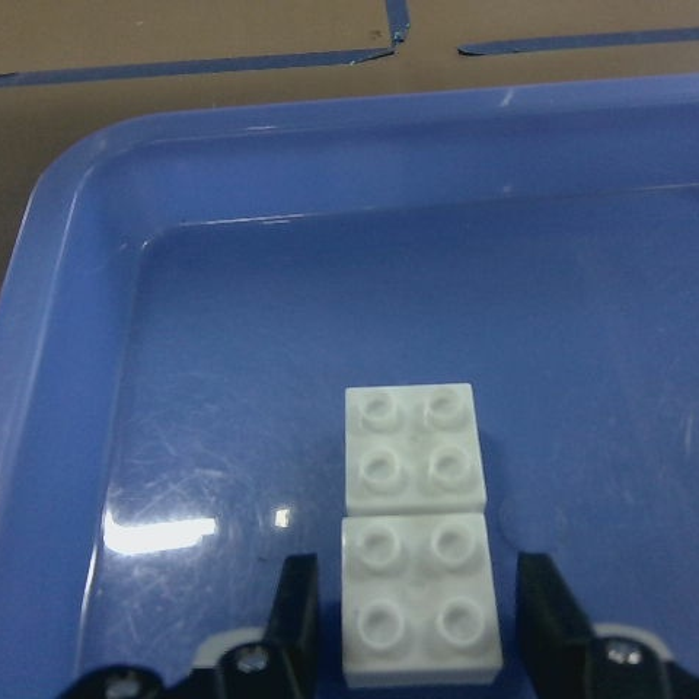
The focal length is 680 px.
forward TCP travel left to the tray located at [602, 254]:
70 mm
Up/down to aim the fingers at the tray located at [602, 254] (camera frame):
up
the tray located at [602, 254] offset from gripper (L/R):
right 64 mm
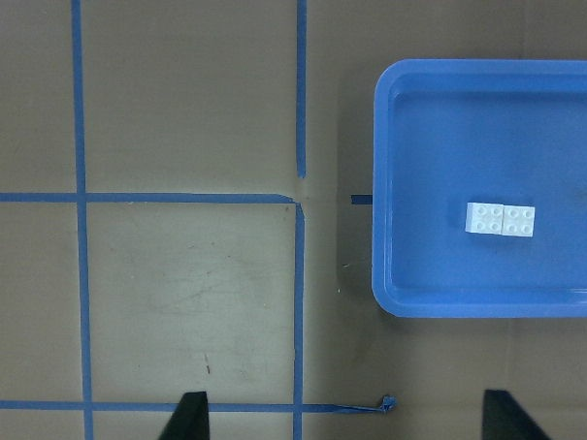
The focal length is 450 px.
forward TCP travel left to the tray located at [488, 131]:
347 mm
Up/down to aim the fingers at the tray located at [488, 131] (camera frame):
up
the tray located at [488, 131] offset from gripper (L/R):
right 176 mm
